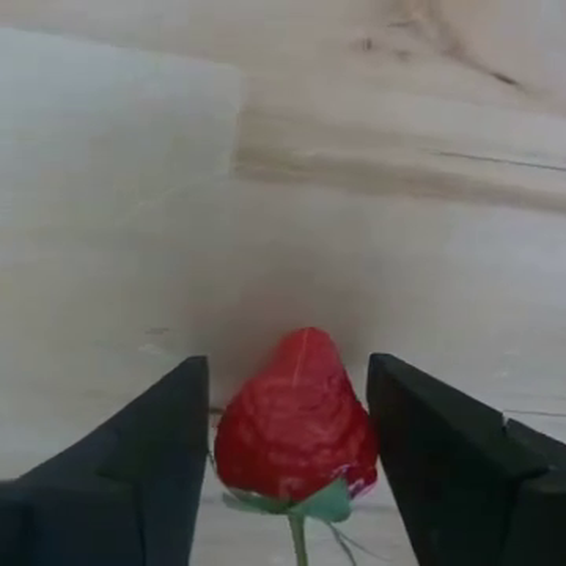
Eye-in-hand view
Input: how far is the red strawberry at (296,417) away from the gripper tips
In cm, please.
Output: 1.8 centimeters
